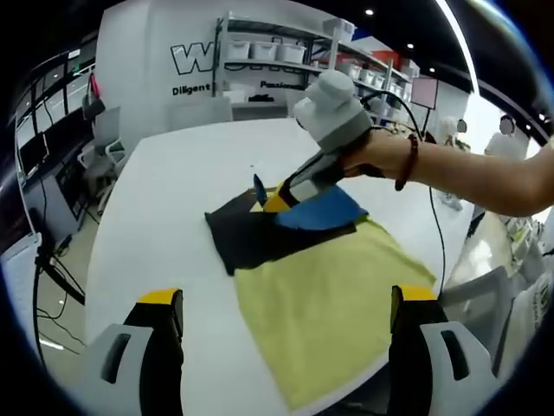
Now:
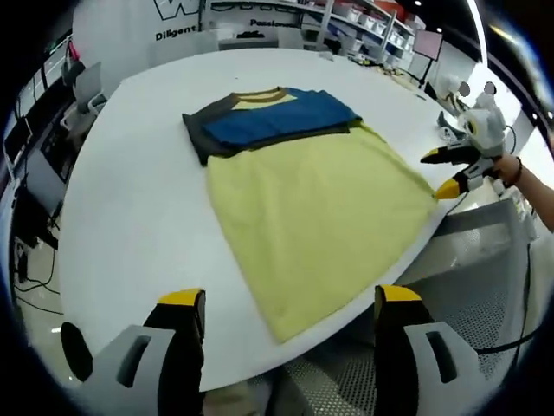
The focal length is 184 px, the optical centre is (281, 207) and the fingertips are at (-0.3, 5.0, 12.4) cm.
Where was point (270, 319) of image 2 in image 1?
[286, 395]
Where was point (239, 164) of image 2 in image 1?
[262, 275]
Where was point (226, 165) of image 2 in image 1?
[251, 274]
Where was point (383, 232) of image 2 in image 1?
[381, 324]
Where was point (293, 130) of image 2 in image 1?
[308, 237]
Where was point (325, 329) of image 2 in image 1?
[329, 399]
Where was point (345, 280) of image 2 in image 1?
[347, 365]
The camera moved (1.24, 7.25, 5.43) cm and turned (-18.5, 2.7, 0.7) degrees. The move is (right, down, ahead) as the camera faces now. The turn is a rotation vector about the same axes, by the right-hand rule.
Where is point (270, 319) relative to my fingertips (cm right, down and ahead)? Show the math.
Match in image 1: (286, 395)
Lens distortion: too large to triangulate
Depth by eye ≈ 14.9 cm
Right of the camera ≈ -1.0 cm
Down from the camera ≈ 10.5 cm
From the fingertips = (right, down, depth) − fingertips = (-1.0, 10.5, 14.9) − (-0.3, 5.0, 12.4) = (-0.7, 5.5, 2.5) cm
Would closing now pinch that exact spot? no
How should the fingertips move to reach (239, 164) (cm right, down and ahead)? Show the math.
Match in image 1: (262, 275)
Lens distortion: too large to triangulate
Depth by eye ≈ 23.9 cm
Right of the camera ≈ -5.7 cm
Down from the camera ≈ -5.9 cm
From the fingertips = (right, down, depth) − fingertips = (-5.7, -5.9, 23.9) − (-0.3, 5.0, 12.4) = (-5.4, -10.9, 11.5) cm
Would closing now pinch that exact spot? no
